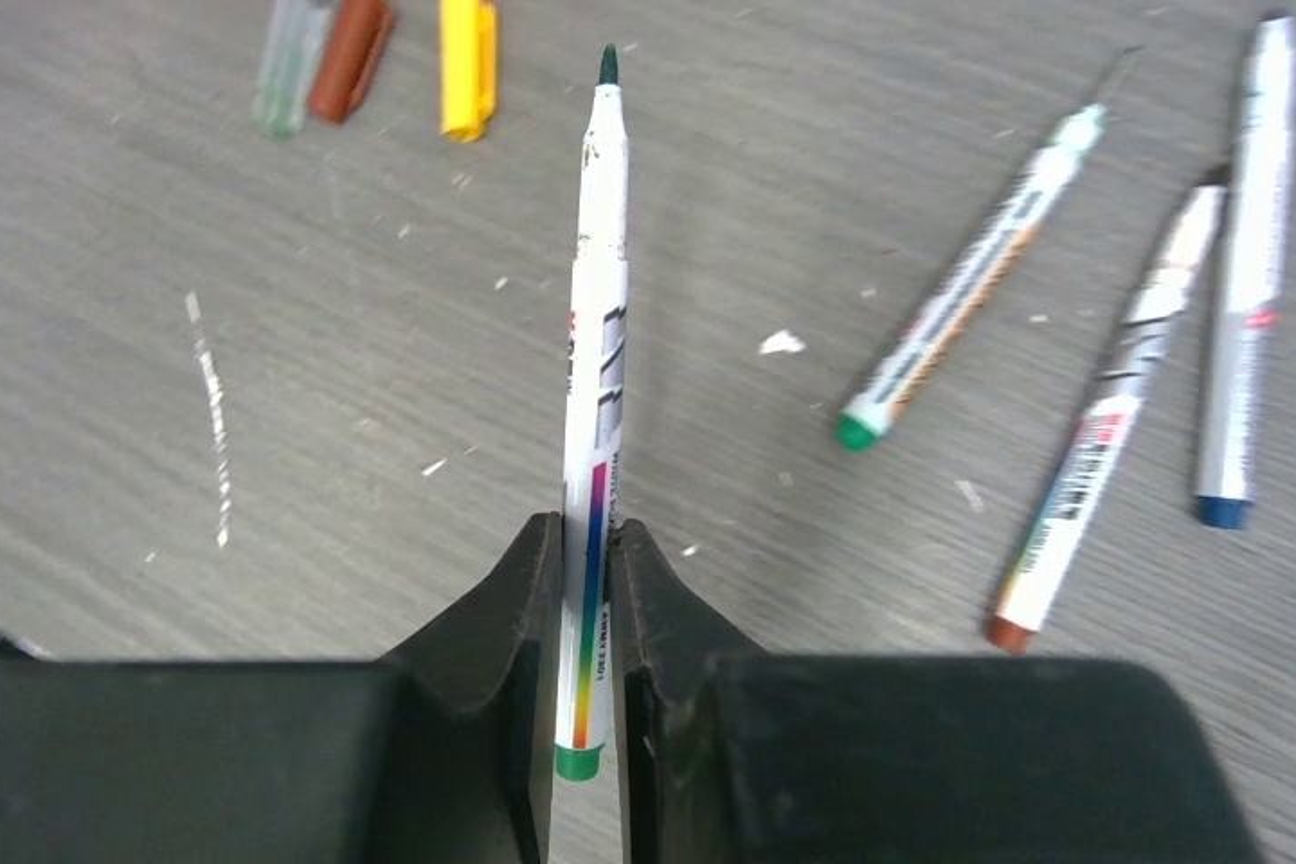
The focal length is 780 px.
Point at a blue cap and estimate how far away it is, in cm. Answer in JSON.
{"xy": [1221, 512], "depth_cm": 19.0}
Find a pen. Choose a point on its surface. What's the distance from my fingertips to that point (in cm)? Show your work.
Where the fingertips would meet: at (583, 536), depth ~ 14.9 cm
Pen: at (944, 314), depth ~ 19.9 cm
Forward = object depth - fingertip depth = 19.9 - 14.9 = 5.0 cm
Right of the fingertips ~ 9.2 cm
Down from the fingertips ~ -5.1 cm
Straight-line distance = sqrt(forward**2 + right**2 + down**2) = sqrt(5.0**2 + 9.2**2 + (-5.1)**2) = 11.6 cm
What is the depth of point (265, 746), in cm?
3.2
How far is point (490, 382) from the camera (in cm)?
22.8
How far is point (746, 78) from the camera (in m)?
0.219
